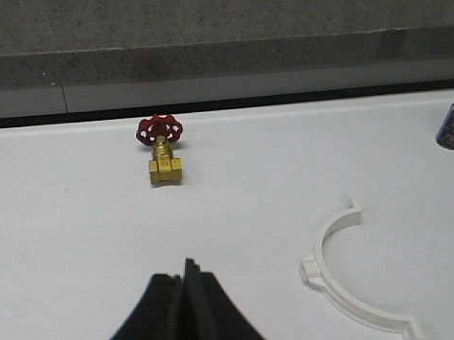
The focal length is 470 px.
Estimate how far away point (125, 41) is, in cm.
52.0
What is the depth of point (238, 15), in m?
0.555
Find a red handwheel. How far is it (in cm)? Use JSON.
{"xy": [159, 125], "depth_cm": 51.6}
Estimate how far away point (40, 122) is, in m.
0.578
